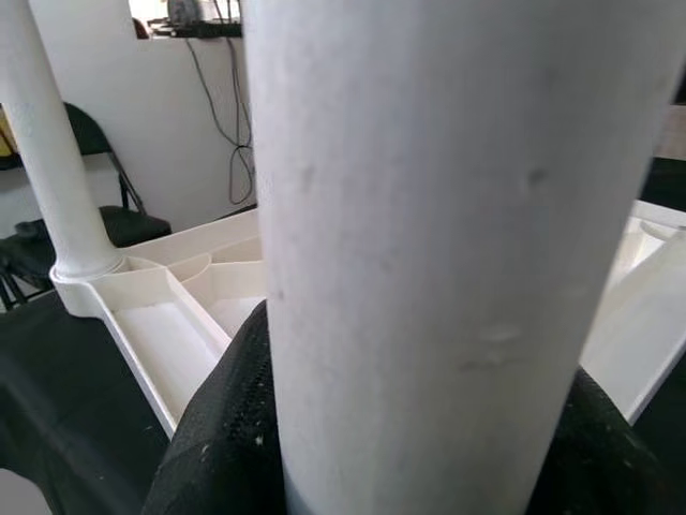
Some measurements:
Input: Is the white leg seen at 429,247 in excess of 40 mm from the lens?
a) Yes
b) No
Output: a) Yes
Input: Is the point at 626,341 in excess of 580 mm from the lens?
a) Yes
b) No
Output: b) No
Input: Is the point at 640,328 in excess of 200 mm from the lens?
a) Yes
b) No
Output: a) Yes
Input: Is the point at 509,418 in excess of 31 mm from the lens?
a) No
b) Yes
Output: b) Yes
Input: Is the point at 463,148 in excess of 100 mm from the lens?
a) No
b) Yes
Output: a) No
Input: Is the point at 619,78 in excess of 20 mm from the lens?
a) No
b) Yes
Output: b) Yes
